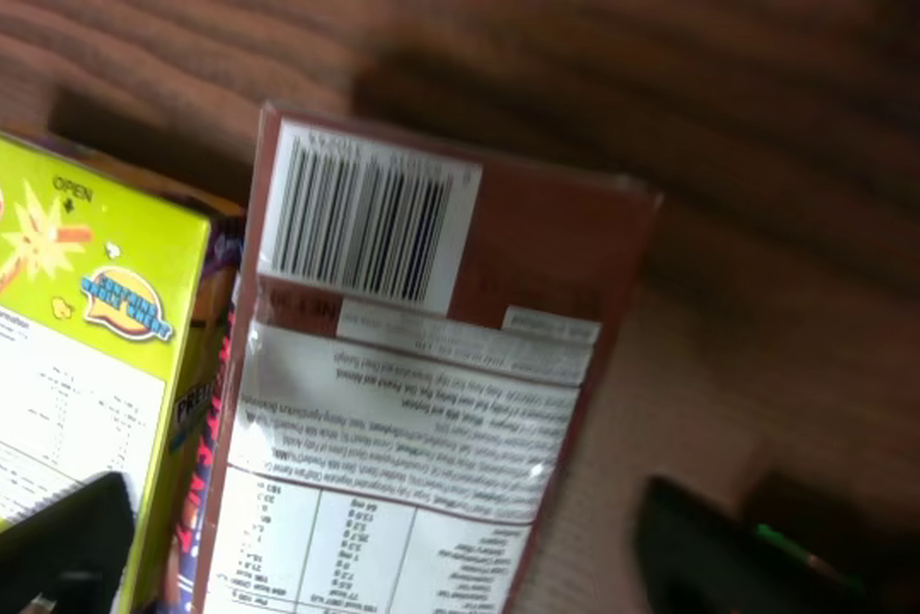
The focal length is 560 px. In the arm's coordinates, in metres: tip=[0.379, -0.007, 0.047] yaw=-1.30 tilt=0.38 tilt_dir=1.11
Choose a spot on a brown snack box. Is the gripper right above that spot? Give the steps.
Brown snack box: pixel (440, 261)
Where the gripper would land: (400, 458)
Error right in the image ≈ 0.007 m
Error up in the image ≈ 0.041 m
Image right, in the arm's axes = (cos(yaw), sin(yaw)) = (cos(-1.30), sin(-1.30)) = (0.267, -0.964)
Image up, in the arm's axes = (-sin(yaw), cos(yaw)) = (0.964, 0.267)
Move = error right × image right + error up × image up = 0.007 × (0.267, -0.964) + 0.041 × (0.964, 0.267) = (0.041, 0.004) m
Target = tip + move = (0.379, -0.007) + (0.041, 0.004) = (0.420, -0.003) m
Length of the move = √(0.041² + 0.004²) = 0.041 m
Lined up (within 0.02 m)? 0.041 ≥ 0.02, so no
